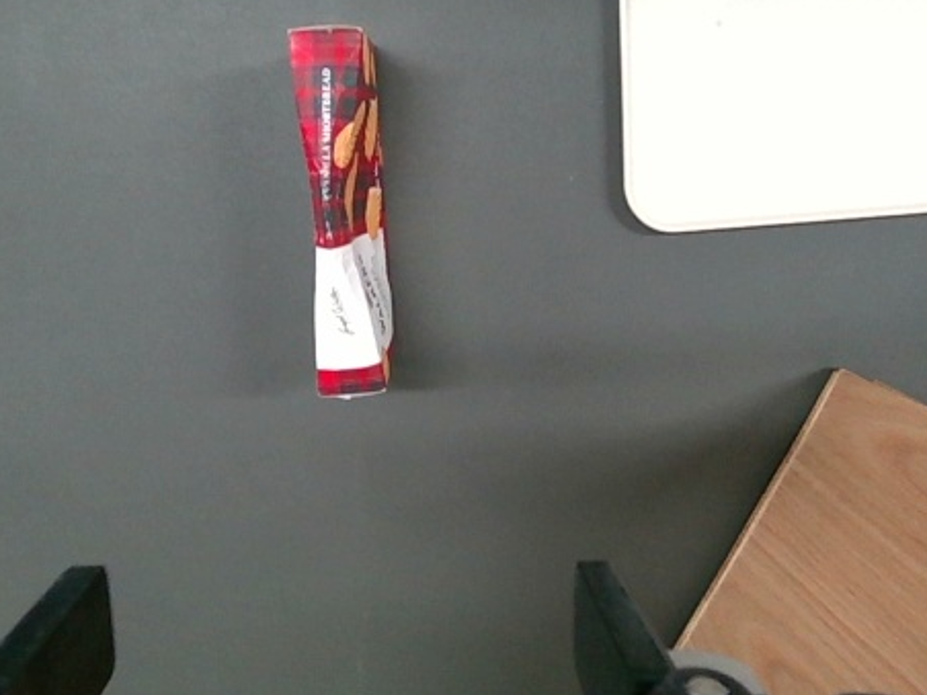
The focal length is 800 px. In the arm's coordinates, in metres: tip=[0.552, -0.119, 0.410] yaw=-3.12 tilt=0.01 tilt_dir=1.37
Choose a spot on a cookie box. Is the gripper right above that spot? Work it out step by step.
Cookie box: at (345, 214)
Where the gripper would land: (373, 310)
Error right in the picture: about -0.015 m
Error up in the picture: about 0.057 m
Picture right, in the arm's axes = (cos(yaw), sin(yaw)) = (cos(-3.12), sin(-3.12)) = (-1.000, -0.022)
Picture up, in the arm's axes = (-sin(yaw), cos(yaw)) = (0.022, -1.000)
Move = error right * picture right + error up * picture up = -0.015 * (-1.000, -0.022) + 0.057 * (0.022, -1.000) = (0.016, -0.057) m
New position = tip + move = (0.552, -0.119) + (0.016, -0.057) = (0.568, -0.176) m
Length of the move = sqrt(0.016^2 + (-0.057)^2) = 0.059 m
Lined up (within 0.02 m)? 0.059 >= 0.02, so no
